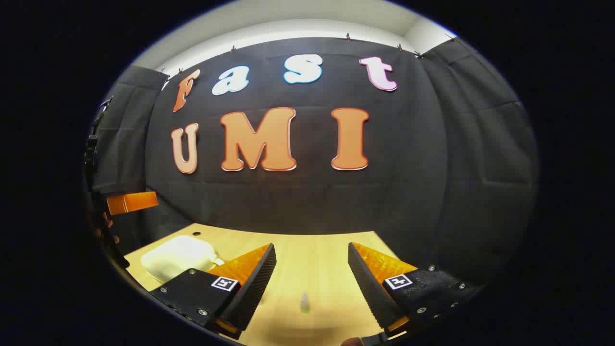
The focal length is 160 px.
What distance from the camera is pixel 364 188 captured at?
0.705 meters

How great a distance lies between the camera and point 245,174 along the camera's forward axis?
2.291 ft

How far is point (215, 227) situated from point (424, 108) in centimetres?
141.6

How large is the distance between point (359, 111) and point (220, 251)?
0.957m

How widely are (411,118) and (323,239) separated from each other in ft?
2.670

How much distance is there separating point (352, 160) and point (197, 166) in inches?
32.18

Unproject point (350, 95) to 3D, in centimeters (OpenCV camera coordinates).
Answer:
(19.5, -42.6, 59.8)

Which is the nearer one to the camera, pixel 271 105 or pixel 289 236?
pixel 271 105

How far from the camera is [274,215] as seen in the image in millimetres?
754

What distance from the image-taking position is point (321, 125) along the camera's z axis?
2.089 ft

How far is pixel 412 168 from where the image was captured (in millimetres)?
664

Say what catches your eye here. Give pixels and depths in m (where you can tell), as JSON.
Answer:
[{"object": "suitcase", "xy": [178, 257]}, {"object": "table", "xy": [312, 250], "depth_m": 0.593}, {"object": "tiny pale product", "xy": [304, 302]}]

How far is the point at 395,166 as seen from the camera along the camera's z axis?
669 mm

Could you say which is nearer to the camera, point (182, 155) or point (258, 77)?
point (258, 77)

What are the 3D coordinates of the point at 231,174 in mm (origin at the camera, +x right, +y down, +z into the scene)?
(-378, -19, 701)

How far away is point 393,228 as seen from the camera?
2.452 feet

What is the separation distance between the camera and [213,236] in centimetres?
67.0
